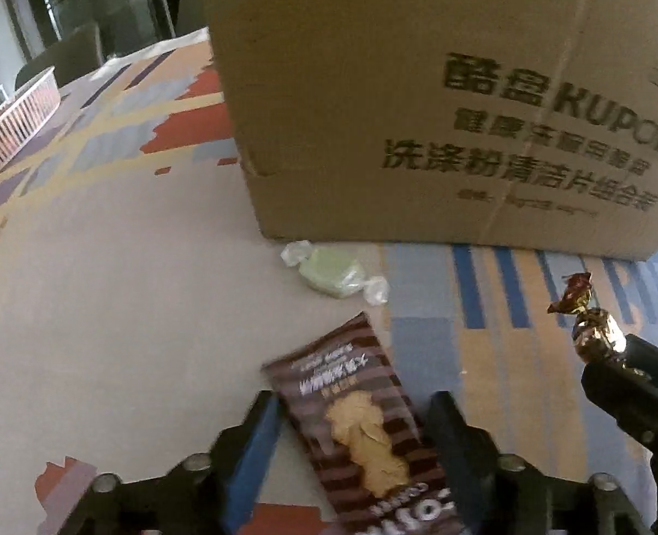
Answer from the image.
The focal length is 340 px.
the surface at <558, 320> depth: 0.129 meters
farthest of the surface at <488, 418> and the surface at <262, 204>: the surface at <262, 204>
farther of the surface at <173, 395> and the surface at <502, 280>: the surface at <502, 280>
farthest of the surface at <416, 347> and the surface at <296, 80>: the surface at <416, 347>
